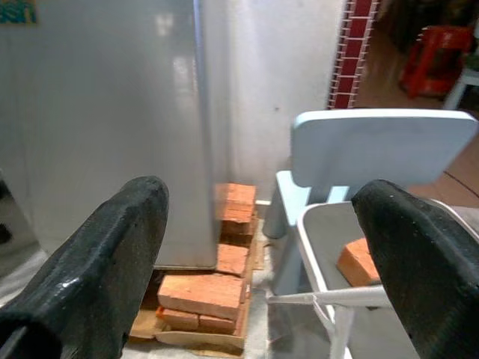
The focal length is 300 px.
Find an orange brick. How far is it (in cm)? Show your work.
Position in the image: (210, 295)
Opposite edges: (160, 285), (239, 299)
Size in pixels = √((239 - 160)² + (299 - 285)²) = 80 px
Physical size ≈ 20.3 cm
Depth = focal length · physical size / size in pixels = 300 · 20.3 / 80 = 76.1 cm
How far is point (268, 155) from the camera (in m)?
1.027
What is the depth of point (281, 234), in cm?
106.0
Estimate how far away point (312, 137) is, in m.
0.573
